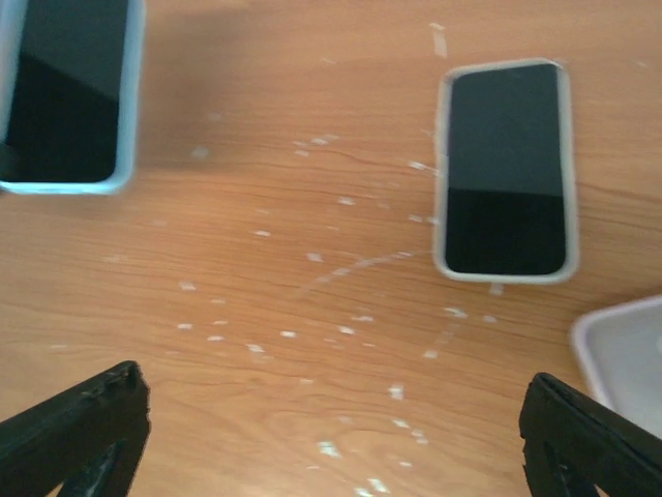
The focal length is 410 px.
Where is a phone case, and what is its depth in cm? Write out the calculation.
Pixel: (571, 264)
Endpoints: (438, 171), (573, 171)
Size in the image = 573 - 438 = 135 px
Physical size ~ 7.8 cm
Depth = focal length * physical size / size in the image = 410 * 7.8 / 135 = 23.7 cm
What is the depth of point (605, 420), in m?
0.069
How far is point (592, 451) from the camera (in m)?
0.071
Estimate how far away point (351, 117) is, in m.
0.315
